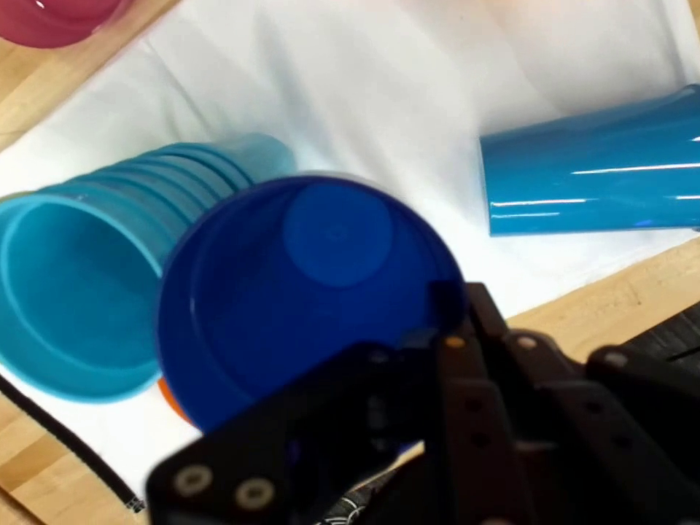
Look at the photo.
Input: Which object lies further away from the lens, the spot at pixel column 253, row 354 or the spot at pixel column 505, row 478?
Output: The spot at pixel column 253, row 354
Input: Which object lies further away from the lens, the spot at pixel column 12, row 497 or the spot at pixel column 232, row 429?
Output: The spot at pixel column 12, row 497
Input: Which object lies further away from the lens, the spot at pixel column 84, row 475 or the spot at pixel column 319, row 317?
Output: The spot at pixel column 84, row 475
